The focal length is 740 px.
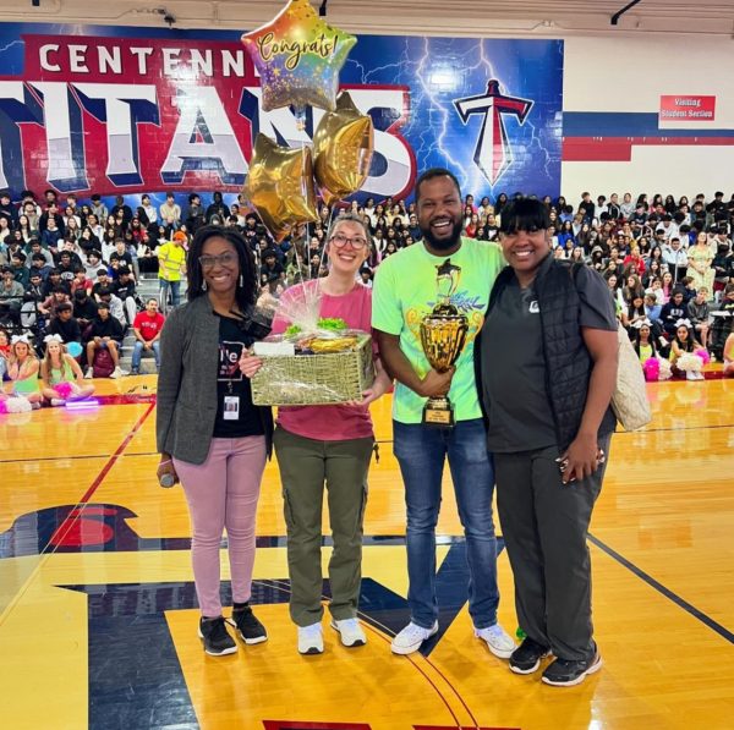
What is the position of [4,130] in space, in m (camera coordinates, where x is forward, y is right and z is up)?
(14.52, -7.13, 4.61)

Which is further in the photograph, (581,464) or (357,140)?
(357,140)

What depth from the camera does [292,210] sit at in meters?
2.73

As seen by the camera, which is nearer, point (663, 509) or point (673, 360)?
point (663, 509)

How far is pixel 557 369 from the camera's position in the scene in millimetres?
2164

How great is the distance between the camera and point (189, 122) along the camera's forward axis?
15.4m

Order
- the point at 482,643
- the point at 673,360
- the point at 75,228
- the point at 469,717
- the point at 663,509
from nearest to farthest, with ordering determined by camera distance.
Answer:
the point at 469,717
the point at 482,643
the point at 663,509
the point at 673,360
the point at 75,228

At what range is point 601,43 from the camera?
16.7m

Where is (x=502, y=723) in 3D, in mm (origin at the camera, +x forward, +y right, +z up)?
(2119, 387, -1027)

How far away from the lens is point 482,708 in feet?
7.20

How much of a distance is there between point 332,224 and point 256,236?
10615 mm

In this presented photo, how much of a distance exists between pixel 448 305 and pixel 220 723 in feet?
4.60

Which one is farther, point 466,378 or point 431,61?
point 431,61

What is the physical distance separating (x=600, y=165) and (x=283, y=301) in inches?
628

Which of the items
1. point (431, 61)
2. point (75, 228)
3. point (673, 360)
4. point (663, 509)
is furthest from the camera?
point (431, 61)

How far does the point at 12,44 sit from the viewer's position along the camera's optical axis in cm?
1451

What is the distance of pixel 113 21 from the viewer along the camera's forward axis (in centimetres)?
1494

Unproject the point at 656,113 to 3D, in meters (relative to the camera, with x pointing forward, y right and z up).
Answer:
(16.89, 6.61, 5.76)

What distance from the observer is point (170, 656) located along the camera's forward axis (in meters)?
2.54

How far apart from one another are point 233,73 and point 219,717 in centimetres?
1524

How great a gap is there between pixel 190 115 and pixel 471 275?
1452cm

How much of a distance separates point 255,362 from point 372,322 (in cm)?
40

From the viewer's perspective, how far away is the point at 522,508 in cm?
231
